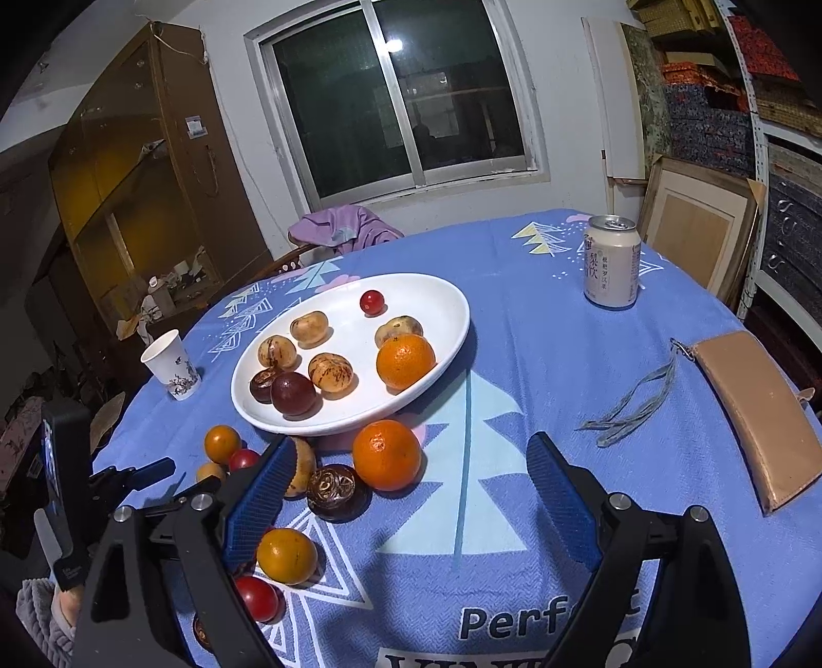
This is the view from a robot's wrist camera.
With y growing downward, would a filter keeping objects whose y is smaller than the y of the drink can near x=612, y=237 keep the orange near x=386, y=450?
A) yes B) no
Answer:
B) no
If the arm must approach the drink can near x=612, y=237 from the side without crossing over the orange near x=386, y=450 in the image, should it come from the right or left?
A) right B) left
Answer:
A) right
If the orange near x=386, y=450 is handed over to where the drink can near x=612, y=237 sits, which way does it travel in the image, right or left?
A) right B) left
Answer:
A) right
